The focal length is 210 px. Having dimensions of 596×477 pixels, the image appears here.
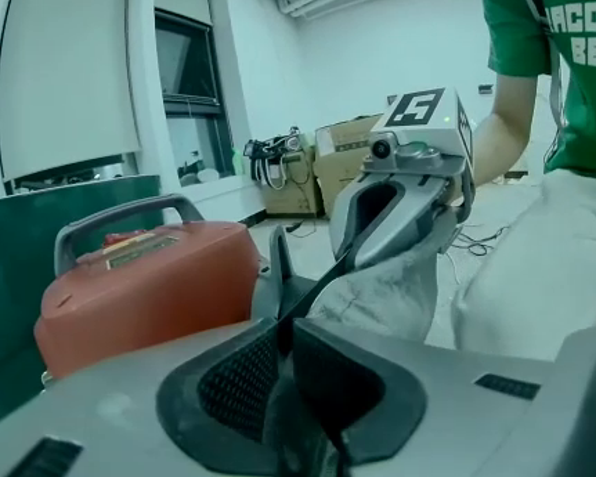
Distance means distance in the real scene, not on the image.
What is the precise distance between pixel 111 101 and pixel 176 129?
606 millimetres

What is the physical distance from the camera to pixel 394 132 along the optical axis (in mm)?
176

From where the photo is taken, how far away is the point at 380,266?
13.5 cm

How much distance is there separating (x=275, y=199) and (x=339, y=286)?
1.589 m

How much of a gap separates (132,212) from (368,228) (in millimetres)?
195

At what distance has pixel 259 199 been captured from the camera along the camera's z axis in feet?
5.761

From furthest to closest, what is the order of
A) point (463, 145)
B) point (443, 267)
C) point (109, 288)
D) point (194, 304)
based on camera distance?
point (443, 267) → point (463, 145) → point (194, 304) → point (109, 288)

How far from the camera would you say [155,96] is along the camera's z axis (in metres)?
0.882

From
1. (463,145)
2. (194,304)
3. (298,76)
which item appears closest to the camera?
(194,304)

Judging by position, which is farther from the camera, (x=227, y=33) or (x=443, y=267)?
(x=227, y=33)

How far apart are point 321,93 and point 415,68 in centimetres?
125.4

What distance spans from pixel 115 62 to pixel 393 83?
2797 millimetres

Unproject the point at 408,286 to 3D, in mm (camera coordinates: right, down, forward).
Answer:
(75, 34, 135)

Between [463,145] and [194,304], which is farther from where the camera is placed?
[463,145]

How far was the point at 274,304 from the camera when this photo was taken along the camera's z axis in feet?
0.422

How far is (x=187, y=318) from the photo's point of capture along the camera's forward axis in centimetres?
10.4

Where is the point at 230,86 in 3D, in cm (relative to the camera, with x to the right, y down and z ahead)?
(-58.3, -133.3, 149.5)

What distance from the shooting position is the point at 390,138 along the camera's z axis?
0.176m

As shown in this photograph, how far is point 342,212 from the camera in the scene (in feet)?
0.606

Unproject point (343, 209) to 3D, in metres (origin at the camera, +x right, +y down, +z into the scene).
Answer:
(0.041, -0.026, 0.186)

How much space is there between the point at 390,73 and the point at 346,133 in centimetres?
178.5

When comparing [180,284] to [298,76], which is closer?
[180,284]

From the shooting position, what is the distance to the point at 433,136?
0.149m
